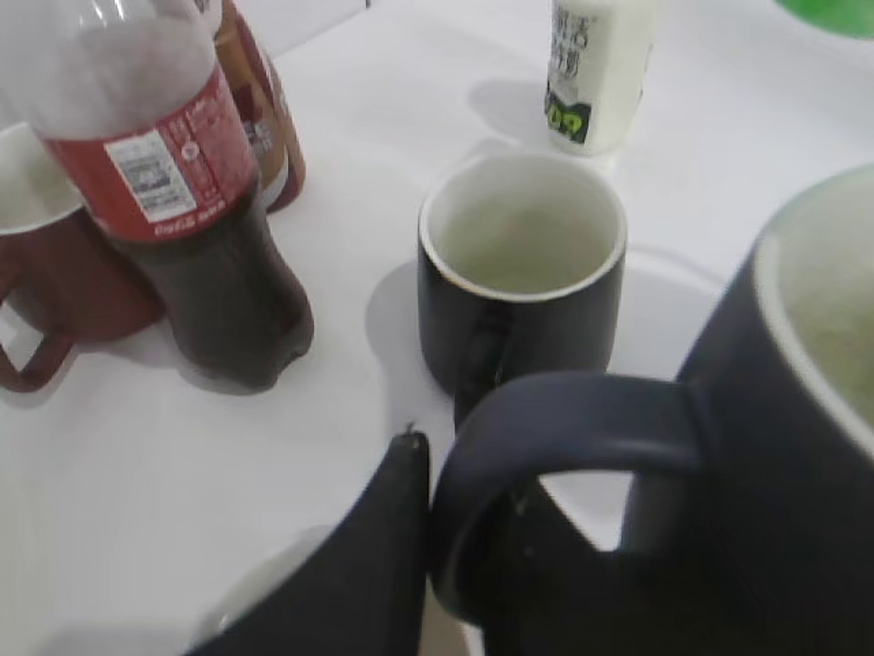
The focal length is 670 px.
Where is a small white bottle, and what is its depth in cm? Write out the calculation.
Position in the image: (596, 67)
Endpoints: (548, 73), (643, 80)
Span in pixels = √((643 − 548)² + (80 − 73)²) = 95 px
Real span ≈ 5.3 cm
Depth = focal length × real span / span in pixels = 670 × 5.3 / 95 = 37.4 cm
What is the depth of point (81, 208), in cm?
28.2
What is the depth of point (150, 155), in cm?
20.3
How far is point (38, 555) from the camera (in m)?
0.279
